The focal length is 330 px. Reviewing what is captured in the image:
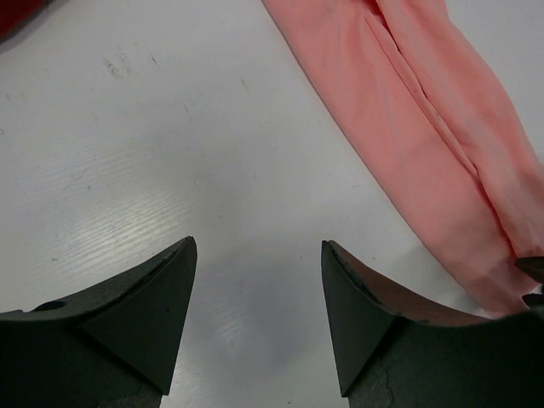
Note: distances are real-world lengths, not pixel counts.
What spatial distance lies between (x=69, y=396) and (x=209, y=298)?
239 millimetres

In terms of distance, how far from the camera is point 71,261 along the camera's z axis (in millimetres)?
273

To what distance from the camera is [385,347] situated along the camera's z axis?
7.0 cm

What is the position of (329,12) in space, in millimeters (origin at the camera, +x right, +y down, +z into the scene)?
(61, -203, 352)

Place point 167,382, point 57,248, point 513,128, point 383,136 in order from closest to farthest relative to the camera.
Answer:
point 167,382 → point 57,248 → point 383,136 → point 513,128

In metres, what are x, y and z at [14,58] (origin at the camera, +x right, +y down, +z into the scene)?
(-0.219, -0.124, 0.281)

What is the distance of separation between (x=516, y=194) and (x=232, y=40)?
36.9cm

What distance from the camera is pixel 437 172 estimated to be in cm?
36.9

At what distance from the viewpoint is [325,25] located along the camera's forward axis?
35.0 centimetres

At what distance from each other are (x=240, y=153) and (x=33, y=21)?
212 millimetres

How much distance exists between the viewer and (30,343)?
49mm

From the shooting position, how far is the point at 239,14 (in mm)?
339

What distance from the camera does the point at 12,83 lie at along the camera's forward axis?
0.278m

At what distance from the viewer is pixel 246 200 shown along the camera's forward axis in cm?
31.7

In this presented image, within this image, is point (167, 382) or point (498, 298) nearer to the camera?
point (167, 382)

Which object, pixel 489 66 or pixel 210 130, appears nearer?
pixel 210 130

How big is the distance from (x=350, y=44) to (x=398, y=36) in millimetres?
59

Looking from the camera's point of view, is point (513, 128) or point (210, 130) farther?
point (513, 128)

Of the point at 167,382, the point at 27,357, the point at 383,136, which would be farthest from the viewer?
the point at 383,136

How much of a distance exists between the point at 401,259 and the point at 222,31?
298 mm

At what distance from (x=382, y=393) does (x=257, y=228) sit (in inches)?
9.72

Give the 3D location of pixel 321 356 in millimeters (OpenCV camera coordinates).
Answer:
(47, 146, 316)

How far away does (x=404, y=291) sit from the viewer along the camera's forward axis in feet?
0.291
